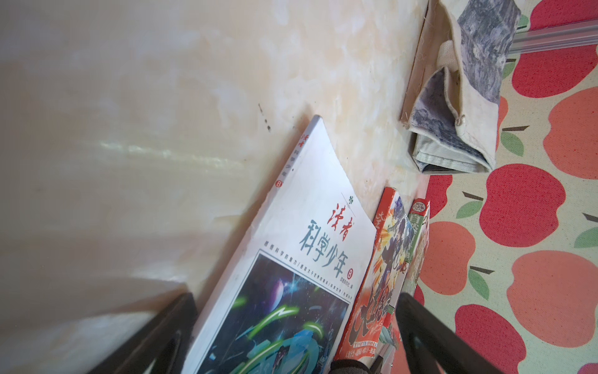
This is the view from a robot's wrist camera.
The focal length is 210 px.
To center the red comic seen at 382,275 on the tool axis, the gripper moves 122 millimetres right and 152 millimetres down.
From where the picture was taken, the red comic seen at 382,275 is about 293 millimetres away.
